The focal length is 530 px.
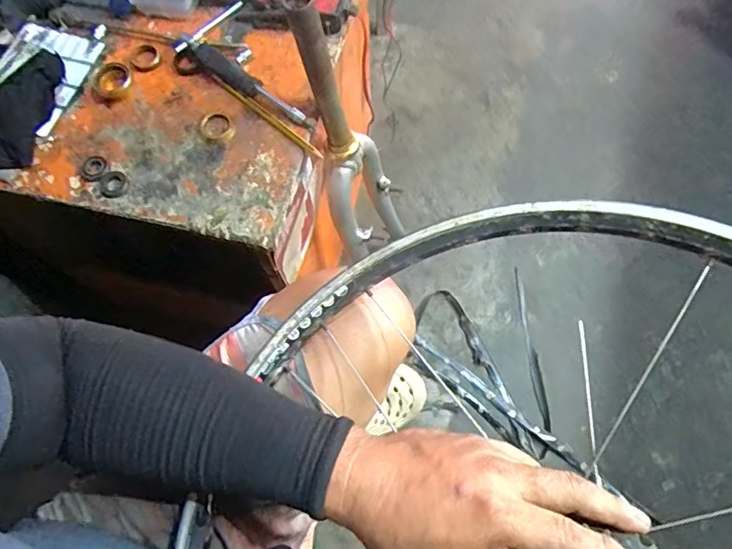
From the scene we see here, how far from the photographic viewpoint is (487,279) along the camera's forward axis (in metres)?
1.032

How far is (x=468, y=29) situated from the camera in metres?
1.245

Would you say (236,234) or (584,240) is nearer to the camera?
(236,234)

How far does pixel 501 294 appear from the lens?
102.2cm

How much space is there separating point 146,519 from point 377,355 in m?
0.231

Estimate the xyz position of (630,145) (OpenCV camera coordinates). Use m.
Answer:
(0.537, -0.261, 1.075)

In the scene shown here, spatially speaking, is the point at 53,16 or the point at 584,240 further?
the point at 584,240

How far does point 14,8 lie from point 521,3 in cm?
107.8

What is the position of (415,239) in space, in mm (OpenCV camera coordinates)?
(41, -29, 434)

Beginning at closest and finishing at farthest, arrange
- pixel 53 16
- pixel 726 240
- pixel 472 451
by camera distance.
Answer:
pixel 472 451 < pixel 726 240 < pixel 53 16

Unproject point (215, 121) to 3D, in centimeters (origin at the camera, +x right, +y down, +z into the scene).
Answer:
(-16.8, -17.2, 59.1)

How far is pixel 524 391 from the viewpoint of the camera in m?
0.952

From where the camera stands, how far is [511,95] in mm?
1178

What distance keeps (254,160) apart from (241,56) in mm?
132

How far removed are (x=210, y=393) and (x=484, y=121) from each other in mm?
965

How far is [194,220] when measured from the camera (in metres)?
0.556

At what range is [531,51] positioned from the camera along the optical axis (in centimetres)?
121.6

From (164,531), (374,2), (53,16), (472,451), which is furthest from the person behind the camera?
(374,2)

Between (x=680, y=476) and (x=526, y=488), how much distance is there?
2.628 feet

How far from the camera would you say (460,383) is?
960 millimetres

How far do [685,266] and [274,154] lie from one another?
2.660 feet

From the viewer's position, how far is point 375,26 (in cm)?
117.0

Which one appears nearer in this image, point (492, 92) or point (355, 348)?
point (355, 348)
